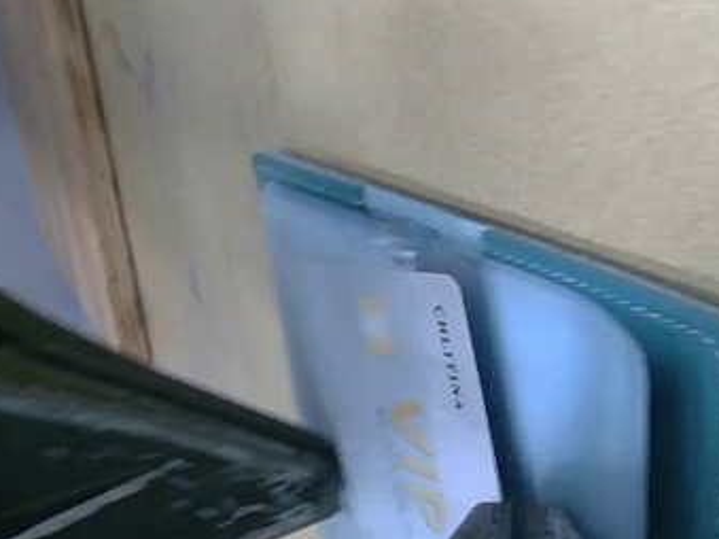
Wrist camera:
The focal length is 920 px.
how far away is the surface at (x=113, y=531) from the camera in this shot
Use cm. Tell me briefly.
The surface at (x=113, y=531) has a depth from the camera of 18.8 cm.
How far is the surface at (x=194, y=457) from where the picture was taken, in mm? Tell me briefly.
The surface at (x=194, y=457) is at a depth of 186 mm.
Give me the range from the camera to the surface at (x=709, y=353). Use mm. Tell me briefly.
The depth of the surface at (x=709, y=353) is 100 mm.
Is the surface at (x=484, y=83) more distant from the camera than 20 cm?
No.
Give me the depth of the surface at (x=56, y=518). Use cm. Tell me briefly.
In camera coordinates, the surface at (x=56, y=518) has a depth of 18.5 cm.
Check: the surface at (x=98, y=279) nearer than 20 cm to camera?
No.
